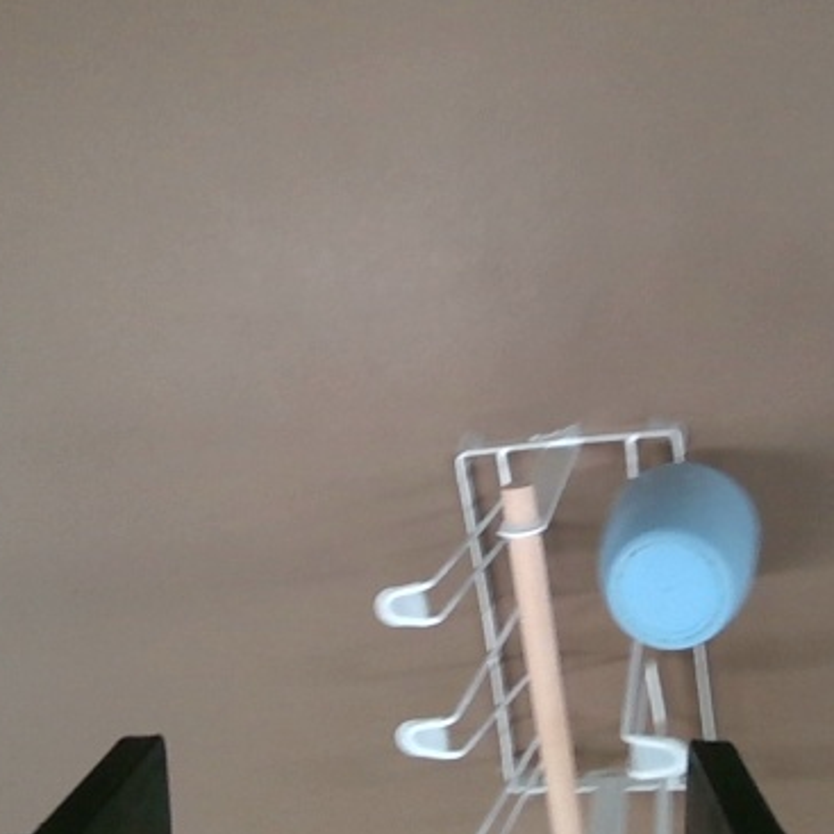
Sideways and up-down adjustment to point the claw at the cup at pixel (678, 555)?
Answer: The move is 9.1cm to the right and 0.5cm up.
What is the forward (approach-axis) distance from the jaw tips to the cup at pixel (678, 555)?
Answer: About 20.2cm.
